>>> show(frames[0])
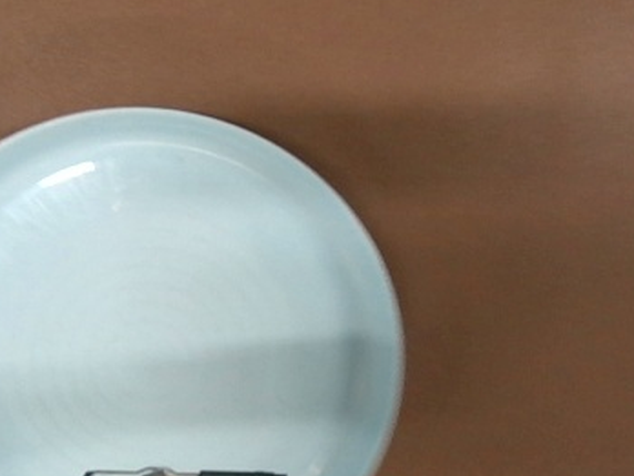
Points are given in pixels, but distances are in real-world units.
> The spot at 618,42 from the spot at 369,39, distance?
My estimate is 0.095 m.
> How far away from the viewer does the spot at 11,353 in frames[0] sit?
The spot at 11,353 in frames[0] sits about 0.247 m away.
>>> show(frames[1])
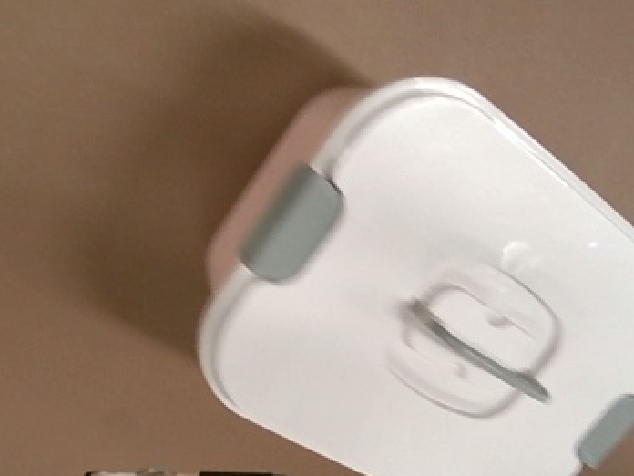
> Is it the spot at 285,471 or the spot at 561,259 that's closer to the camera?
The spot at 561,259.
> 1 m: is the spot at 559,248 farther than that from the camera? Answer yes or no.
no
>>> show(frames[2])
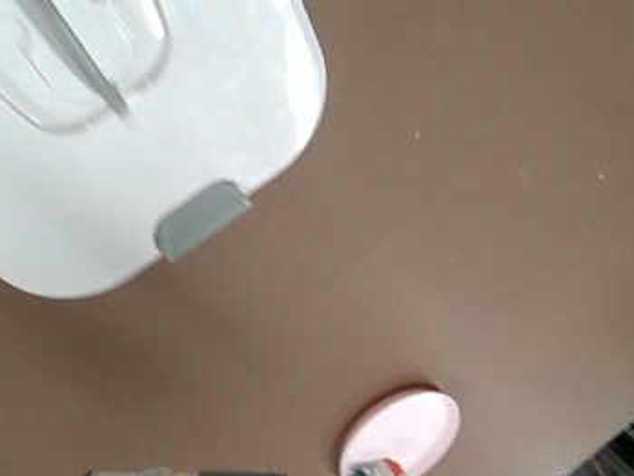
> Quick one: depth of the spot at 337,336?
Estimated at 0.787 m.
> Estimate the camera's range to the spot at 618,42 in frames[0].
Roughly 0.275 m from the viewpoint.
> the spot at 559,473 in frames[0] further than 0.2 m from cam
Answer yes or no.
yes
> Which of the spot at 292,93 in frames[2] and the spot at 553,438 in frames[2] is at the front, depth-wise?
The spot at 292,93 in frames[2] is closest.
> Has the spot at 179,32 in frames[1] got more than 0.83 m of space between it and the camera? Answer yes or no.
no
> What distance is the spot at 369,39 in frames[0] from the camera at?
0.259 m or so.
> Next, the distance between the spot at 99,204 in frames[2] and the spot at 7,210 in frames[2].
About 0.051 m apart.
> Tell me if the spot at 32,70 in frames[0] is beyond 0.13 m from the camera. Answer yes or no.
yes
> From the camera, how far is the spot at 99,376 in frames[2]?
Roughly 0.661 m from the viewpoint.
